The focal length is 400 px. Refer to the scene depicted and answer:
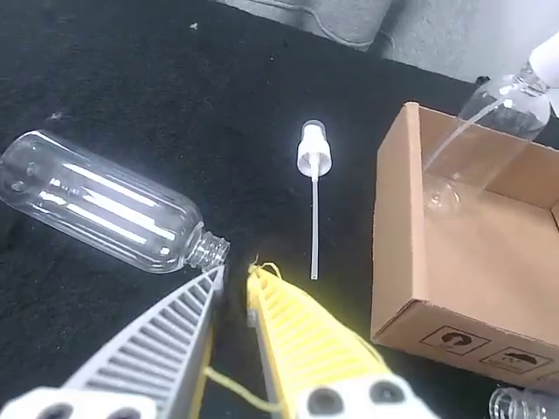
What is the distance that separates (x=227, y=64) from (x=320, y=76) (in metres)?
0.08

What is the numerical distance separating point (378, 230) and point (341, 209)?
1.15 inches

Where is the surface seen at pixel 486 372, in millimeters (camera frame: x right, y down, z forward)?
(111, 86, 204)

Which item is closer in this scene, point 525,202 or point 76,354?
point 76,354

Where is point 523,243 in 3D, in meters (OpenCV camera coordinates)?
(0.177, 0.028, 0.277)

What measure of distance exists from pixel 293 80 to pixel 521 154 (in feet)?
0.60

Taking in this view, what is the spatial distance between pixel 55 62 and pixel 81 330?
20.7cm

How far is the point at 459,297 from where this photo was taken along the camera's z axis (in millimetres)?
238

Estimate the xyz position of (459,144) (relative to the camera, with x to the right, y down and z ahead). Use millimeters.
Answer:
(121, -38, 253)

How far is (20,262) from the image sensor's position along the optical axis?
0.20 m

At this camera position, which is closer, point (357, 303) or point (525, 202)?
point (357, 303)

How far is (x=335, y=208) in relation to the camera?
26.0cm

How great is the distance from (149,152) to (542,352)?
0.778 feet

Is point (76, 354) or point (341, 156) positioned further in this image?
point (341, 156)

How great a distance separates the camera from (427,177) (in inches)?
11.28

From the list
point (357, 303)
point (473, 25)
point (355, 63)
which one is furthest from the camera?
point (473, 25)

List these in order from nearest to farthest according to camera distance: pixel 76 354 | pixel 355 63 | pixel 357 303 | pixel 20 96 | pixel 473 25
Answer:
pixel 76 354 → pixel 357 303 → pixel 20 96 → pixel 355 63 → pixel 473 25

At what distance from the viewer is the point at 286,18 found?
544 mm

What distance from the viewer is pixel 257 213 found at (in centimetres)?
24.4

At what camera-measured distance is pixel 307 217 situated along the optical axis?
250 mm

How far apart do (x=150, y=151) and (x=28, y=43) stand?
0.466 feet

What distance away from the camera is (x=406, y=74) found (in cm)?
38.5

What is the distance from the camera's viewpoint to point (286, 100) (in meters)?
0.32
